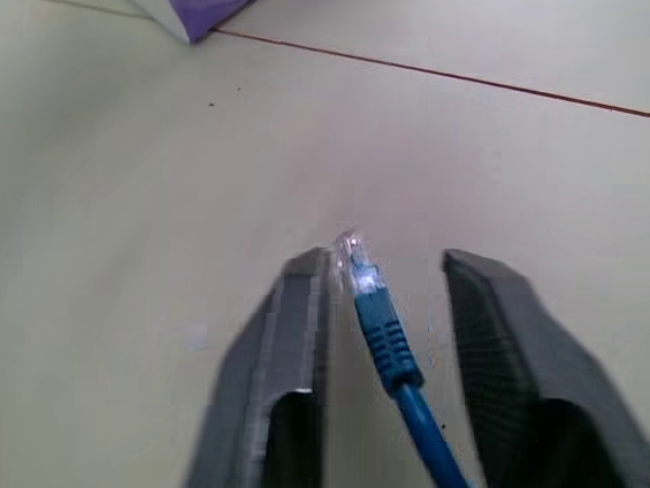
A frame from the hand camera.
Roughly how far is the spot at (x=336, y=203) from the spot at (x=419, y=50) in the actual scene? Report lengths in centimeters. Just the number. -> 7.2
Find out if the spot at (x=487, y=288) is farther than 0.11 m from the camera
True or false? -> False
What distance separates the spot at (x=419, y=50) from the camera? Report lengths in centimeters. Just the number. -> 16.4
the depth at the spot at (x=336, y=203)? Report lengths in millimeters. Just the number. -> 135
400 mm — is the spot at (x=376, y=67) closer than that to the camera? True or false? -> True
